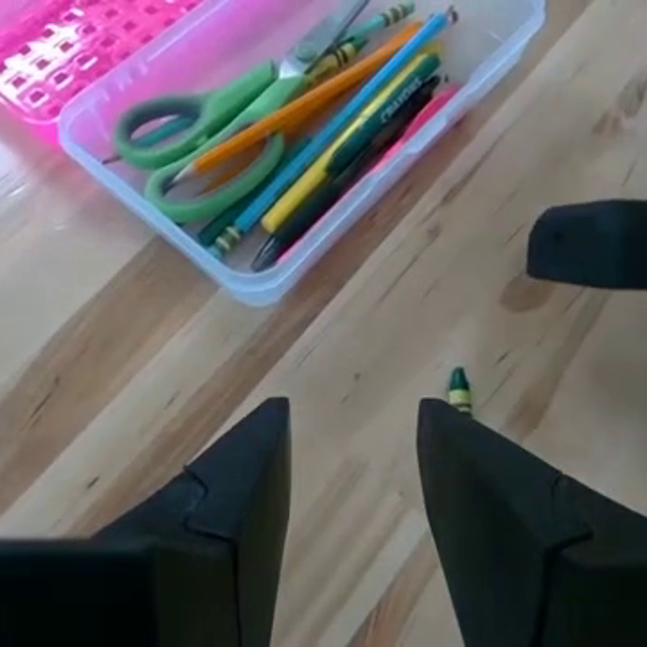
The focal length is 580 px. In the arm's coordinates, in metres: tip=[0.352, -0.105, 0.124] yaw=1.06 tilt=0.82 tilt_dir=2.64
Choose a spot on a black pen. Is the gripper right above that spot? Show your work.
Black pen: at (414, 105)
Going straight down, the gripper lands at: (337, 531)
Offset right in the image ≈ 0.042 m
Offset up in the image ≈ 0.203 m
Image right, in the arm's axes = (cos(yaw), sin(yaw)) = (cos(1.06), sin(1.06)) = (0.489, 0.872)
Image up, in the arm's axes = (-sin(yaw), cos(yaw)) = (-0.872, 0.489)
Move = offset right × image right + offset up × image up = 0.042 × (0.489, 0.872) + 0.203 × (-0.872, 0.489) = (-0.156, 0.136) m
Goal = tip + move = (0.352, -0.105) + (-0.156, 0.136) = (0.196, 0.031) m
Distance to move = √((-0.156)² + 0.136²) = 0.207 m
Lined up (within 0.02 m)? 0.207 ≥ 0.02, so no
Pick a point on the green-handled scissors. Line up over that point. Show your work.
Green-handled scissors: at (214, 114)
Going straight down, the gripper lands at: (337, 531)
Offset right in the image ≈ -0.058 m
Offset up in the image ≈ 0.189 m
Image right, in the arm's axes = (cos(yaw), sin(yaw)) = (cos(1.06), sin(1.06)) = (0.489, 0.872)
Image up, in the arm's axes = (-sin(yaw), cos(yaw)) = (-0.872, 0.489)
Move = offset right × image right + offset up × image up = -0.058 × (0.489, 0.872) + 0.189 × (-0.872, 0.489) = (-0.193, 0.042) m
Goal = tip + move = (0.352, -0.105) + (-0.193, 0.042) = (0.159, -0.063) m
Distance to move = √((-0.193)² + 0.042²) = 0.198 m
Lined up before moving (within 0.02 m)? 0.198 ≥ 0.02, so no
